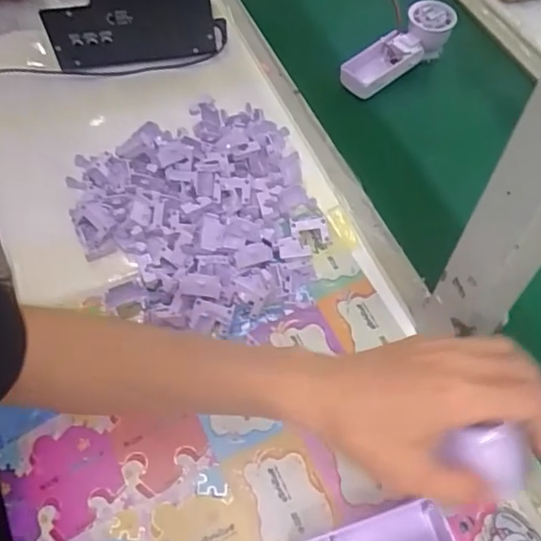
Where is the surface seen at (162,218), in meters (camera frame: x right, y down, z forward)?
(-0.101, -0.049, 0.546)

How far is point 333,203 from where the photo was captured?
0.566 meters

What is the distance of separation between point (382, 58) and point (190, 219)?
34.9 centimetres

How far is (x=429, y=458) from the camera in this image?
30.9 centimetres

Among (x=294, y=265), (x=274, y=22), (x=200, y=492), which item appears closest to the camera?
(x=200, y=492)

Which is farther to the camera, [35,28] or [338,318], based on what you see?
[35,28]

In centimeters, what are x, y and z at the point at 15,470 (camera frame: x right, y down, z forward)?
(-19.3, 15.2, 44.5)

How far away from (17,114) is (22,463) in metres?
0.409

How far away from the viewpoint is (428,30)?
71.4 cm

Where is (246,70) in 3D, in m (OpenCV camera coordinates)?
(-0.028, -0.240, 0.691)

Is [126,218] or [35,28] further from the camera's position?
[35,28]

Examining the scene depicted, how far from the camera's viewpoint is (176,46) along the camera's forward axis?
0.673 meters

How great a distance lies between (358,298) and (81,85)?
420 mm

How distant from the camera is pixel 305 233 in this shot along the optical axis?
535 millimetres

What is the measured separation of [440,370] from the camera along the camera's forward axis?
0.308 meters

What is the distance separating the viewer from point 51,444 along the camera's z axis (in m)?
0.449

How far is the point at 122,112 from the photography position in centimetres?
67.0

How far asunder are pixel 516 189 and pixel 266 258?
0.246 metres

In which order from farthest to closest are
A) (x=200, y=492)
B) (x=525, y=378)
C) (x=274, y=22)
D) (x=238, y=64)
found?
(x=274, y=22), (x=238, y=64), (x=200, y=492), (x=525, y=378)

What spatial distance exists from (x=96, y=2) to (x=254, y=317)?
1.290 ft

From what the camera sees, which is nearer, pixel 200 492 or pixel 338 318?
pixel 200 492

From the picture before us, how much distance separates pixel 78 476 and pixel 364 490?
0.212m

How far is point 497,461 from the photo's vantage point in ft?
1.026
